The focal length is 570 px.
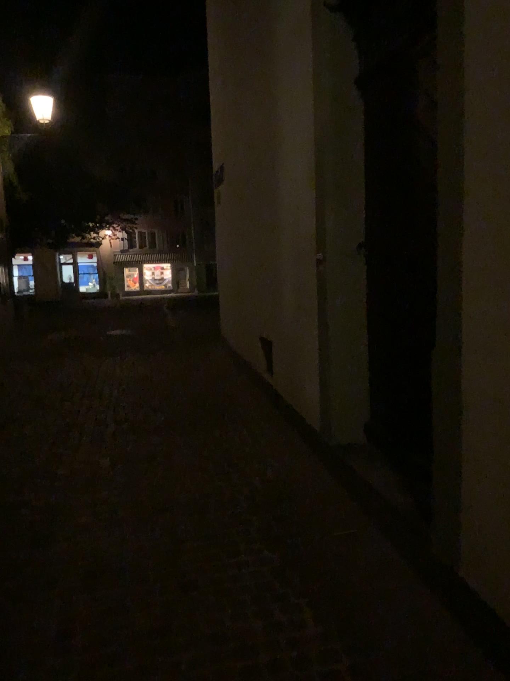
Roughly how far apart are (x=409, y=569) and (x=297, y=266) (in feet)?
7.83

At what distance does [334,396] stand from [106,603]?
6.29ft

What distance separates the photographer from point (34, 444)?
14.7 feet

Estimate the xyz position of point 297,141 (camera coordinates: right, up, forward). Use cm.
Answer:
(31, 136, 402)

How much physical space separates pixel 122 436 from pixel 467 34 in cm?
369

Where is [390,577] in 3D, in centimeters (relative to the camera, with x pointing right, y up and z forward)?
(60, -108, 251)

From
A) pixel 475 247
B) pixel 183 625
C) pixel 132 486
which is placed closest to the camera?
pixel 475 247

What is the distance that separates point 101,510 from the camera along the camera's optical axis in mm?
3295

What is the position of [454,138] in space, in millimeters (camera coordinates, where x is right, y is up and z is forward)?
(733, 711, 2074)

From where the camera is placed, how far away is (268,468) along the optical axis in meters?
3.82

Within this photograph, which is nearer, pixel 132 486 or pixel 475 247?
pixel 475 247

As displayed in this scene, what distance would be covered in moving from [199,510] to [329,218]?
197 cm

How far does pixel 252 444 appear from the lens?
14.1 feet

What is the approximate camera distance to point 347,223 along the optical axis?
11.7 ft

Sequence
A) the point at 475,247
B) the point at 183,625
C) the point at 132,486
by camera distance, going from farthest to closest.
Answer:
the point at 132,486 > the point at 183,625 > the point at 475,247

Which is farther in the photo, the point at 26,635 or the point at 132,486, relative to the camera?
the point at 132,486

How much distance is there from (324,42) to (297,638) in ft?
11.1

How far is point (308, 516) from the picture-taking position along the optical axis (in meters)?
3.12

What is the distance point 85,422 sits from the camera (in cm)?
496

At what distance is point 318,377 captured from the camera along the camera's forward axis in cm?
390

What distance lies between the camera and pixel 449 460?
219 cm

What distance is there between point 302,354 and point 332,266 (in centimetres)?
86
